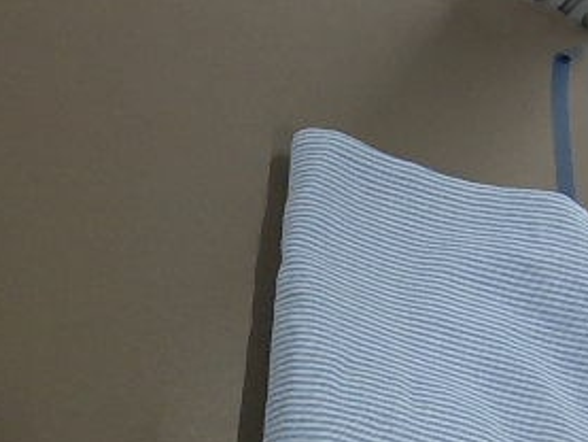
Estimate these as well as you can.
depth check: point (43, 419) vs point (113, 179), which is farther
point (113, 179)
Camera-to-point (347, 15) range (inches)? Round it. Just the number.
17
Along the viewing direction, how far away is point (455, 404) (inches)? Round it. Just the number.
13
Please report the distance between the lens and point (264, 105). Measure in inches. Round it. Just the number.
15
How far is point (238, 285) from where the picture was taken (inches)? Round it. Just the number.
13
